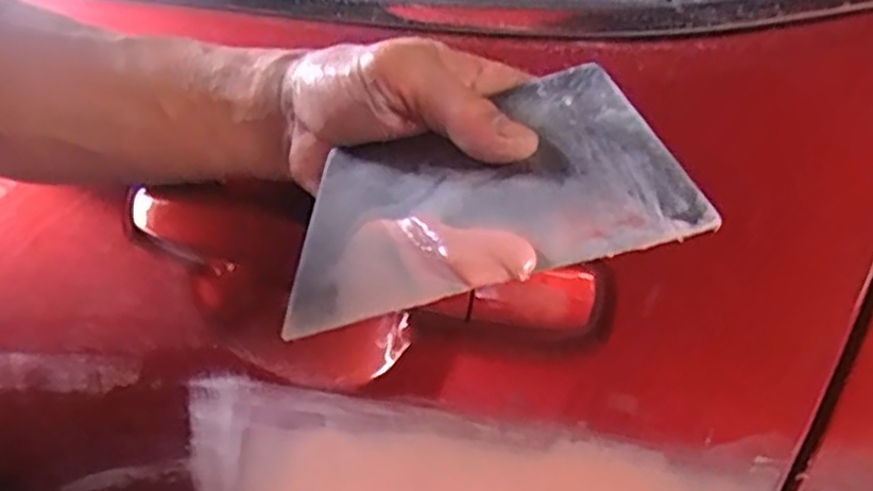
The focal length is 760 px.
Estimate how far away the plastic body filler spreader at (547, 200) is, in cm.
27.3
